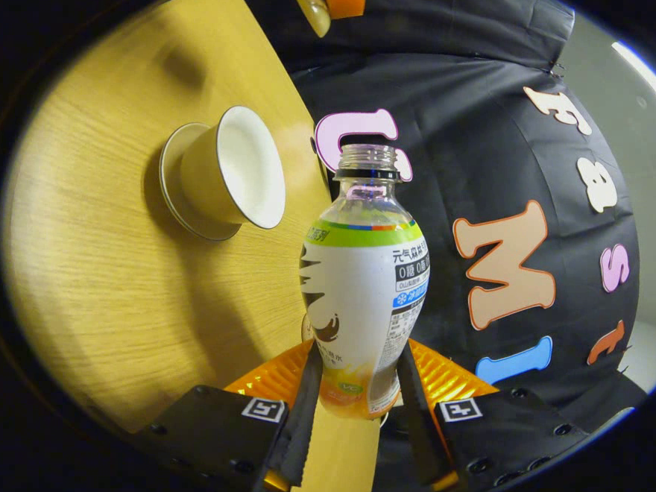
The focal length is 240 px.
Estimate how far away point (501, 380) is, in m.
0.539
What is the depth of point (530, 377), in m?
0.515
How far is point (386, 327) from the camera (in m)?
0.091
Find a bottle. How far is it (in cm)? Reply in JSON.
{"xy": [365, 259], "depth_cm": 8.3}
